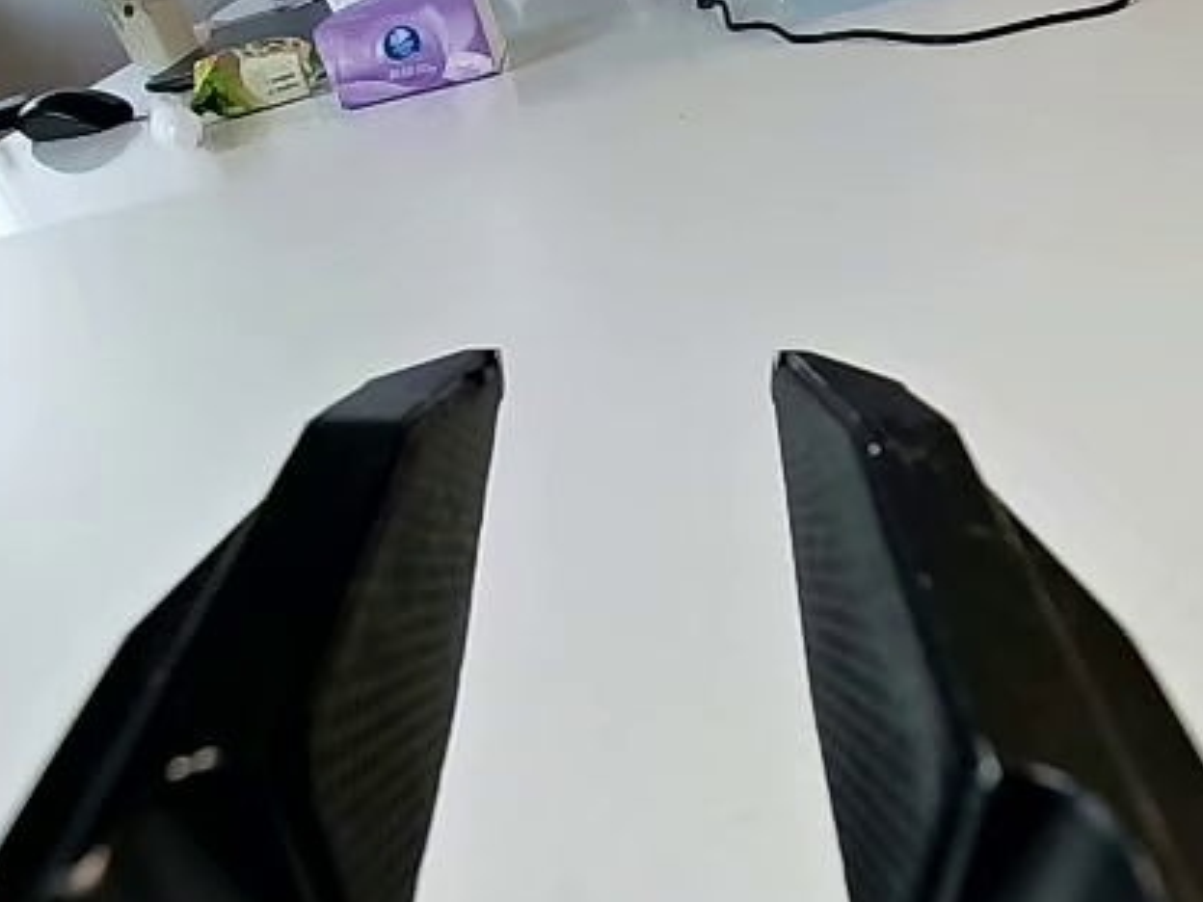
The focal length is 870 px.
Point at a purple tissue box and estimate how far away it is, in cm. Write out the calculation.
Position in the image: (420, 36)
Edge pixels: (326, 60), (491, 18)
Apparent size = √((491 - 326)² + (60 - 18)²) = 170 px
Actual size ≈ 12.7 cm
Depth = focal length × actual size / apparent size = 870 × 12.7 / 170 = 65.0 cm
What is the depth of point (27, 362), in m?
0.38
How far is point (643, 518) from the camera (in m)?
0.22
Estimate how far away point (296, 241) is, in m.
0.45
